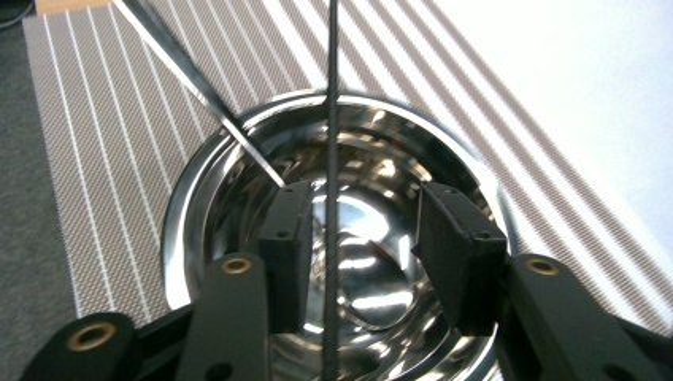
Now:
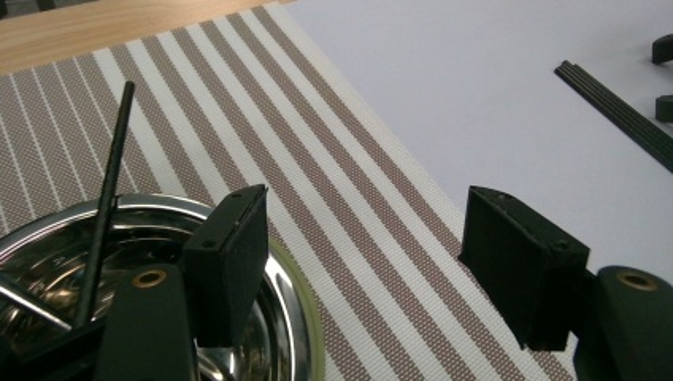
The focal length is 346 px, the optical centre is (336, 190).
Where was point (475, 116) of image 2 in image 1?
[603, 85]
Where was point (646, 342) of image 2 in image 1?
on the gripper
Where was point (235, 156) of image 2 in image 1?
[387, 89]
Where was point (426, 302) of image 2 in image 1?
[565, 239]
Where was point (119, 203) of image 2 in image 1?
[339, 96]
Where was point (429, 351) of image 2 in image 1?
hidden
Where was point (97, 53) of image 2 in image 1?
out of view
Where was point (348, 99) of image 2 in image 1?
[484, 54]
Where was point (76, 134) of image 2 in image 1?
[246, 50]
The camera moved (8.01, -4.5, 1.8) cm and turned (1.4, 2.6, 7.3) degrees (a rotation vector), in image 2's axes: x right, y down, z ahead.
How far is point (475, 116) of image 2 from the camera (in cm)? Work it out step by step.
Match in image 1: (603, 85)
Lens distortion: small
With the camera's turn undone = (603, 85) rotated by (-1.4, -2.6, -7.3) degrees = (563, 67)
Disparity in x = 563 - 475 = 88 px
Pixels from centre = 563 - 336 = 227 px
Depth = (focal length * move right - pixels from centre * move ahead) / disparity = (346 * 8.01 - 227 * 1.8) / 88 = (2771.46 - 408.6) / 88 = 2362.86 / 88 = 26.9 cm
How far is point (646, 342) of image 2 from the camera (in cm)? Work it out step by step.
Match in image 1: it moves with the camera, so can't triangulate
Depth by eye: about 5.2 cm
